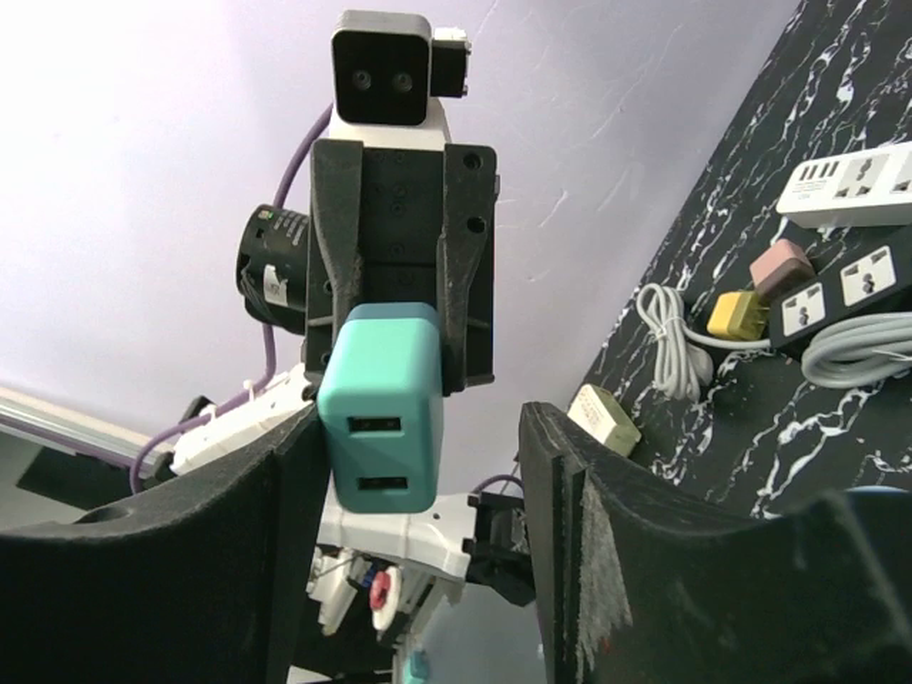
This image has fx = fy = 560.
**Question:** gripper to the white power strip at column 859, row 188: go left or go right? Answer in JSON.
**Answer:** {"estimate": "right"}

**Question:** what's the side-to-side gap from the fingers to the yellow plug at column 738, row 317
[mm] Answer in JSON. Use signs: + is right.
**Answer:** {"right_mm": 259}

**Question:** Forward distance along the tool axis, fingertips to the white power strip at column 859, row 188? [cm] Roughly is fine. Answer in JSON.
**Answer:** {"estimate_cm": 27}

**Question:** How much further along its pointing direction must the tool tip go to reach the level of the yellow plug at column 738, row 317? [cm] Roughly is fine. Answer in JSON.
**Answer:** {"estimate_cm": 24}

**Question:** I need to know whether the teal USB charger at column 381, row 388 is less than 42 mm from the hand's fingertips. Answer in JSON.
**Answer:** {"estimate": true}

